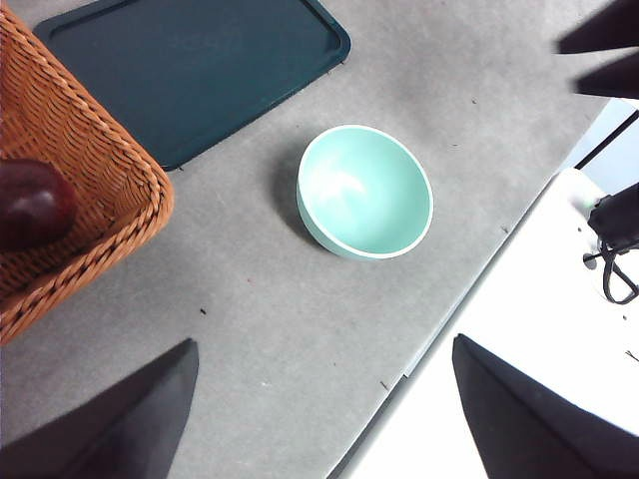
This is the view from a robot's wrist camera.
Q1. If the gripper must avoid moving toward the red apple, should it shift right or left in the camera image?
[A] right
[B] left
A1. [A] right

Q2. Because of the red apple, which side of the frame is the safe lane, right or left?
[A] left
[B] right
A2. [B] right

